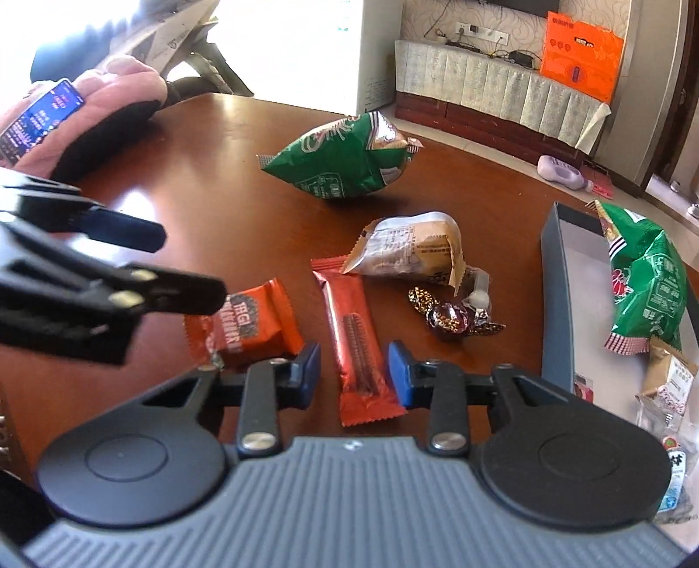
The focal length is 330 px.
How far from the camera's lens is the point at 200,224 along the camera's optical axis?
0.274 metres

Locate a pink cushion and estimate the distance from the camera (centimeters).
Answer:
[109,100], 36.2 centimeters

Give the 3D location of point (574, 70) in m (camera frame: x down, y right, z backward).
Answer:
(-1.009, 1.089, -1.103)

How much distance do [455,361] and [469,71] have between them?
5.835 ft

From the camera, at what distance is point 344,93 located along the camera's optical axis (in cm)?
169.4

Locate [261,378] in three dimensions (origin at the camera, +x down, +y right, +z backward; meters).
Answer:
(0.029, -0.026, -0.084)

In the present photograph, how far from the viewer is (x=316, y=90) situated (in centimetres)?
176.2

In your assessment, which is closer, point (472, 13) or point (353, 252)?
point (353, 252)

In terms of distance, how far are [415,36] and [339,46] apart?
26.51 inches

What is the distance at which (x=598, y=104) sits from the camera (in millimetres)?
1110

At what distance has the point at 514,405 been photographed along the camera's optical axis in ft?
0.227

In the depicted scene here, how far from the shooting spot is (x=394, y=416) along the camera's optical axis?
0.494ft

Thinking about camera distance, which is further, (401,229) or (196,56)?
(196,56)

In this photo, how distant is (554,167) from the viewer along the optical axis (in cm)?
137.2

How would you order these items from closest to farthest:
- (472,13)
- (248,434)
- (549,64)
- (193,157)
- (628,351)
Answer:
(248,434) < (628,351) < (193,157) < (549,64) < (472,13)

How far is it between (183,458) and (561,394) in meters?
0.090

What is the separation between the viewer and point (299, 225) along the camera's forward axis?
0.904 feet

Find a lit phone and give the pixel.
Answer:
(39, 117)

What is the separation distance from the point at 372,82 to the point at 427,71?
348 millimetres
